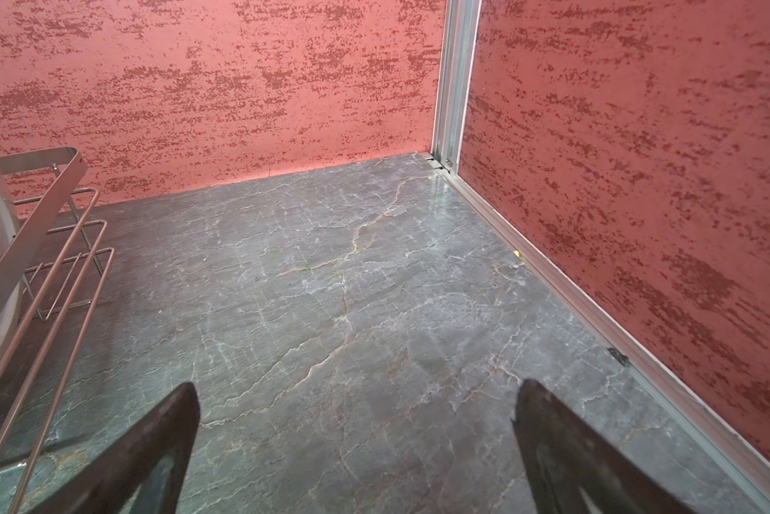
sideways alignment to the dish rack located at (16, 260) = 18 cm to the left.
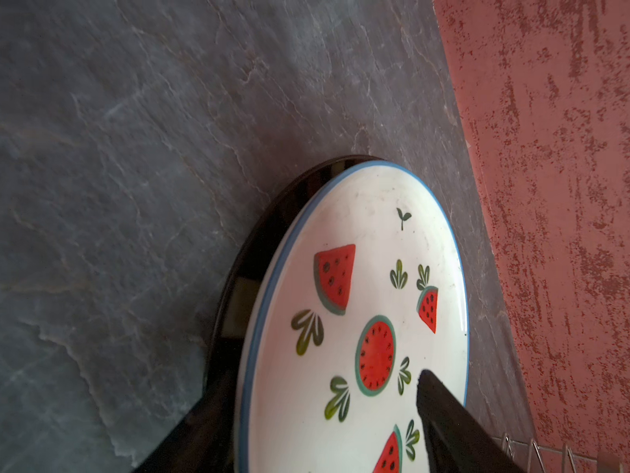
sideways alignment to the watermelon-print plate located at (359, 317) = 2 cm to the right.
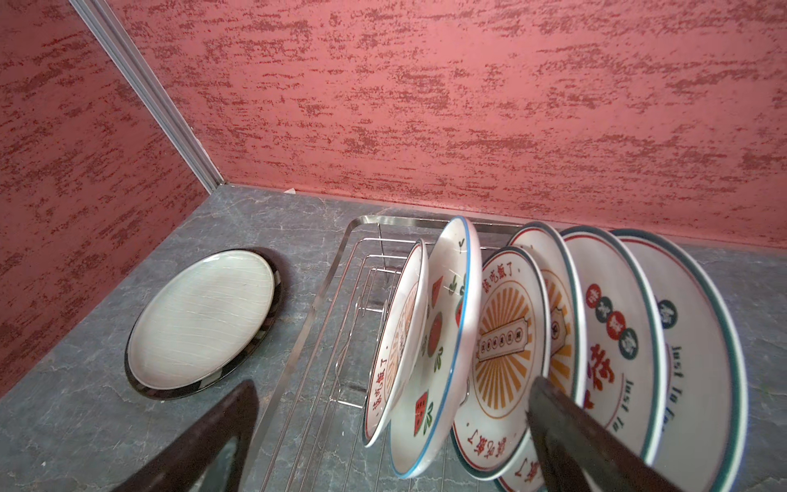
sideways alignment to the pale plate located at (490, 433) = 8 cm to the right.
